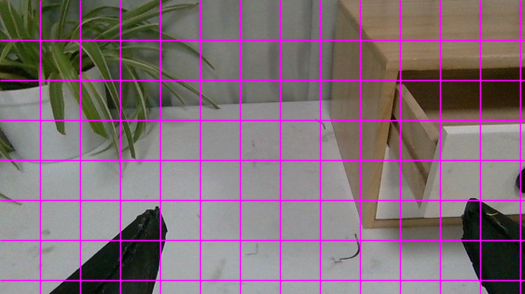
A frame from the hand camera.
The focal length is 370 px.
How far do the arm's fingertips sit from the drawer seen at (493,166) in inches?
roughly 8.5 in
